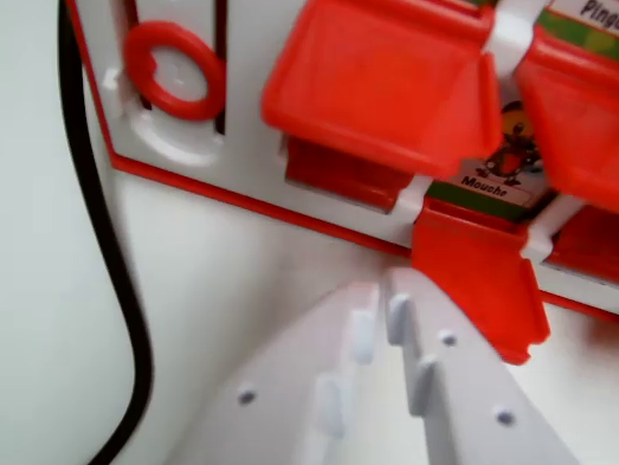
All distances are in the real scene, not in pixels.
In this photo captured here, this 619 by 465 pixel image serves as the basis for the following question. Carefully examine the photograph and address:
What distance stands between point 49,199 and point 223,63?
68 mm

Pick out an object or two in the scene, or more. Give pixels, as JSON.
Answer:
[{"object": "black cable", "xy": [117, 276]}, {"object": "red ring", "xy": [174, 69]}]

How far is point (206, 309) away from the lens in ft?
0.381

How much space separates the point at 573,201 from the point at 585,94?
31 millimetres

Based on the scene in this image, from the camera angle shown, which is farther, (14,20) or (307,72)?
(14,20)

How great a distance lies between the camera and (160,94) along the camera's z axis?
85mm

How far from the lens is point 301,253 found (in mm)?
114

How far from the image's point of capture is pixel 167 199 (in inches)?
4.46

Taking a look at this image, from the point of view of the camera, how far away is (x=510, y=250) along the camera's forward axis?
0.090m

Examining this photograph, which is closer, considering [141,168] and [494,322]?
[494,322]

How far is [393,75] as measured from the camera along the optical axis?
51 millimetres

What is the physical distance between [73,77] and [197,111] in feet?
0.089

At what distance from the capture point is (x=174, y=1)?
2.77 inches

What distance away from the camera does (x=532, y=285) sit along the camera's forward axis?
82 millimetres

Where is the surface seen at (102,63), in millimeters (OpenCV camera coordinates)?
(-38, -32, 80)

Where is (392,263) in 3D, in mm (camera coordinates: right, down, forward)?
(23, 9, 113)

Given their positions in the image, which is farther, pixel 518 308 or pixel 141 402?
pixel 141 402

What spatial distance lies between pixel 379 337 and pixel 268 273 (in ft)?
0.120
